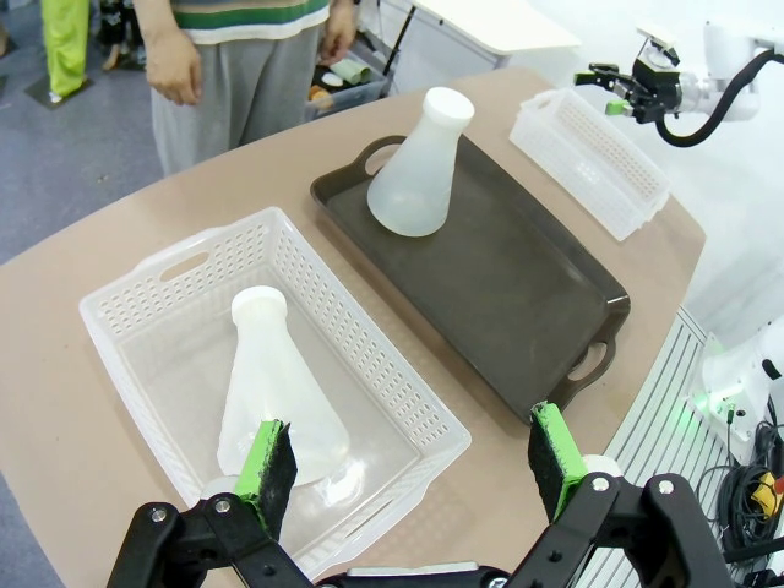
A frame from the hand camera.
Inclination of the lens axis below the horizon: 55°
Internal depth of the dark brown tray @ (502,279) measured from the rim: 2.4 centimetres
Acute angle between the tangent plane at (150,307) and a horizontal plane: 82°
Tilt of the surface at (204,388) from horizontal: 1°
